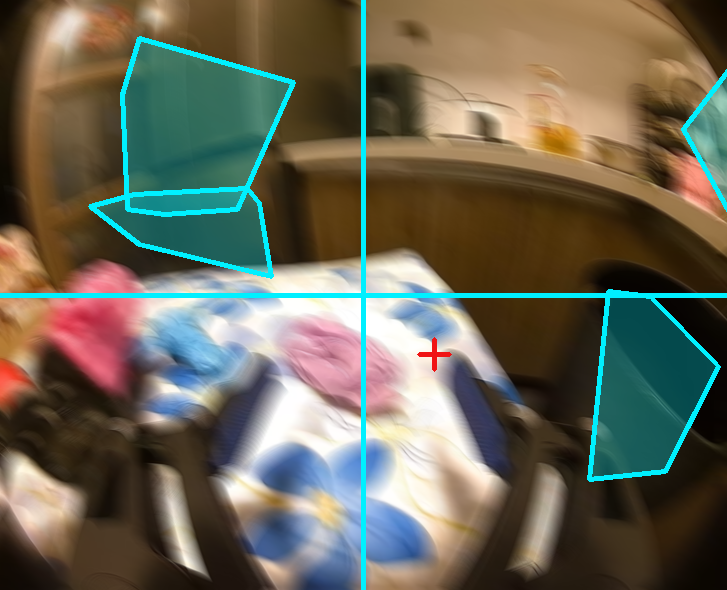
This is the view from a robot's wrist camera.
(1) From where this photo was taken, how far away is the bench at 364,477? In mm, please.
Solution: In camera coordinates, the bench at 364,477 has a depth of 130 mm.
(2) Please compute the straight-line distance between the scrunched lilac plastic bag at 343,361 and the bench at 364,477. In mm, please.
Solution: Measured point to point, the scrunched lilac plastic bag at 343,361 and the bench at 364,477 are 77 mm apart.
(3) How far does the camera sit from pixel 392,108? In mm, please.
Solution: The z-distance from the camera to pixel 392,108 is 810 mm.
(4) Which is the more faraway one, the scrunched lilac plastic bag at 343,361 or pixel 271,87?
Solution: Given the scrunched lilac plastic bag at 343,361 and pixel 271,87, the farther one from the lens is pixel 271,87.
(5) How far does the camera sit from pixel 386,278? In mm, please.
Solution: The distance between the camera and pixel 386,278 comes out to 361 mm.
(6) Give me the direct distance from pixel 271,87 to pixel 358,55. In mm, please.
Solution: The segment joining pixel 271,87 and pixel 358,55 has a length of 658 mm.
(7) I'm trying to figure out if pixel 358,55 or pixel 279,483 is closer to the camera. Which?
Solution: In this photo, of pixel 358,55 and pixel 279,483, the one closer to the camera is pixel 279,483.
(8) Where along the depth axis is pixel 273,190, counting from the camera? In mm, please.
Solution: Pixel 273,190 appears at a camera distance of 714 mm.
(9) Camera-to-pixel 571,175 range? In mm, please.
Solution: Along the camera's viewing axis, pixel 571,175 is 451 mm out.
